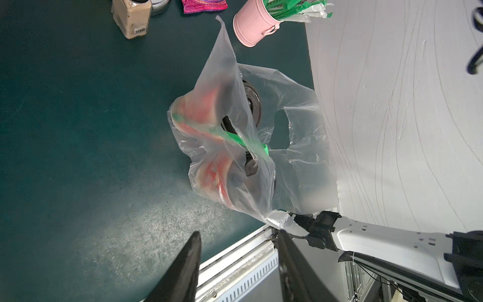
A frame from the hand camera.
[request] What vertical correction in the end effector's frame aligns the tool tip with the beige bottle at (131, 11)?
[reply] It's 144 millimetres up in the gripper's frame.
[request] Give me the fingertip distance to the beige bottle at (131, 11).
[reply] Around 337 millimetres to the beige bottle at (131, 11).
